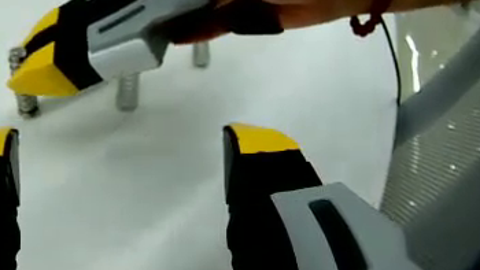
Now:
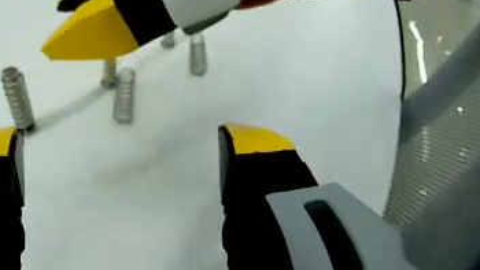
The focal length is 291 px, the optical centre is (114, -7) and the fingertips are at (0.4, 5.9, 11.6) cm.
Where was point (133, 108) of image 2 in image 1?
[135, 95]
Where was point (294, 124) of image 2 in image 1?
[294, 120]
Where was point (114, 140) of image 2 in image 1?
[115, 126]
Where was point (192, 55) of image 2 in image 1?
[195, 47]
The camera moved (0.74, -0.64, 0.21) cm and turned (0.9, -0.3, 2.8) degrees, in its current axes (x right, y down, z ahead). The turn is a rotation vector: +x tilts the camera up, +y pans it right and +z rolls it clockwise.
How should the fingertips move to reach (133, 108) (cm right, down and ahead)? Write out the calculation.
Match in image 1: (135, 95)
Lens distortion: small
With the camera's turn undone = (135, 95) rotated by (-0.9, 0.3, -2.8) degrees = (142, 99)
Disparity in x = 142 − 133 = 9 px, too small to triangulate
Estimated depth ≈ 22.0 cm
Right of the camera ≈ 1.5 cm
Down from the camera ≈ 9.2 cm
From the fingertips = (right, down, depth) − fingertips = (1.5, 9.2, 22.0) − (0.4, 5.9, 11.6) = (1.1, 3.3, 10.4) cm
Between the fingers? no
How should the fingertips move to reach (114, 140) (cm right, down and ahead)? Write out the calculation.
Match in image 1: (115, 126)
Lens distortion: too large to triangulate
Estimated depth ≈ 19.1 cm
Right of the camera ≈ 0.0 cm
Down from the camera ≈ 10.7 cm
From the fingertips = (right, down, depth) − fingertips = (0.0, 10.7, 19.1) − (0.4, 5.9, 11.6) = (-0.4, 4.8, 7.5) cm
Between the fingers? no
